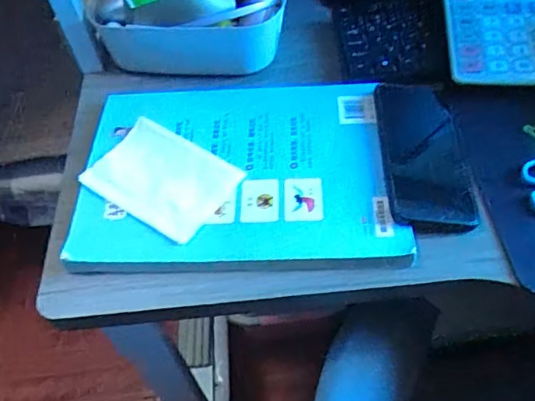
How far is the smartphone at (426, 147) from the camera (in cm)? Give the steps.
Edge pixels: (409, 85), (436, 224)
Physical size across the view ≈ 13.3 cm
Size in the image = sqrt((436 - 409)^2 + (224 - 85)^2) = 142 px
Focal length ≈ 520 px
Depth = focal length * physical size / size in the image = 520 * 13.3 / 142 = 48.7 cm
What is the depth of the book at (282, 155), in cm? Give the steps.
Edge pixels: (60, 252), (415, 238)
Physical size across the view ≈ 33.8 cm
Size in the image = sqrt((415 - 60)^2 + (252 - 238)^2) = 355 px
Depth = focal length * physical size / size in the image = 520 * 33.8 / 355 = 49.5 cm
